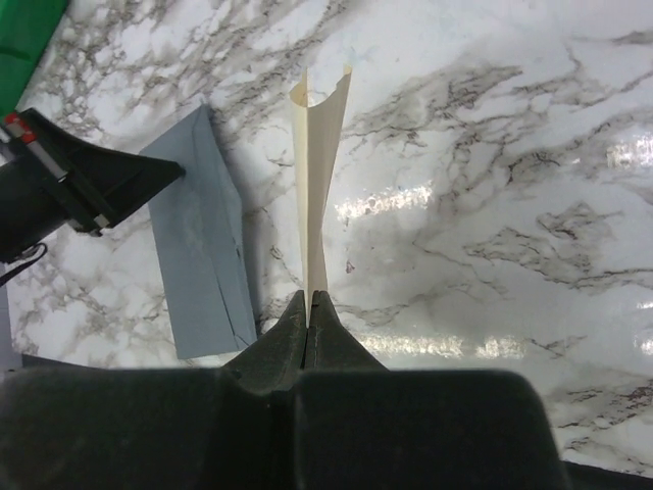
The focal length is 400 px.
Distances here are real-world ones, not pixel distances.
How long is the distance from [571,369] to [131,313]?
423 millimetres

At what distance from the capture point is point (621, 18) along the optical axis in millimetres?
185

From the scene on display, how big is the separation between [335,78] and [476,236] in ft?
0.477

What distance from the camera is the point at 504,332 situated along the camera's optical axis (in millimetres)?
221

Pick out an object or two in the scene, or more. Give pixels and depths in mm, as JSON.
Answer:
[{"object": "letter", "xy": [318, 184], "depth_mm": 141}, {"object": "envelope", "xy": [199, 235], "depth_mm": 368}]

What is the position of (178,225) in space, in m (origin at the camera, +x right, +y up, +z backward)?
(-0.146, 0.021, -0.387)

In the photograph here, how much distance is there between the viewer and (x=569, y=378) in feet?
0.669

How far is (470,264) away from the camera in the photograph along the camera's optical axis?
230mm

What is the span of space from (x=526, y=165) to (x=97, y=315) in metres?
0.499

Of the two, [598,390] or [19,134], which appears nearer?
[598,390]

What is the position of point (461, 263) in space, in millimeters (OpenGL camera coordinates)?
(77, -10, -233)

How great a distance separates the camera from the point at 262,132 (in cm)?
31.8

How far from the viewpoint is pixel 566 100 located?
0.199m

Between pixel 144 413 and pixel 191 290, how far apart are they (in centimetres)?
36.8

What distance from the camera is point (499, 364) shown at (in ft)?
0.734

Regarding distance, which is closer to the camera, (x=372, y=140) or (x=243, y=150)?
(x=372, y=140)

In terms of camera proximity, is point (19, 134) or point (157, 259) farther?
point (157, 259)

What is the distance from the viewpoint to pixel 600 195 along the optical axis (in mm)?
193
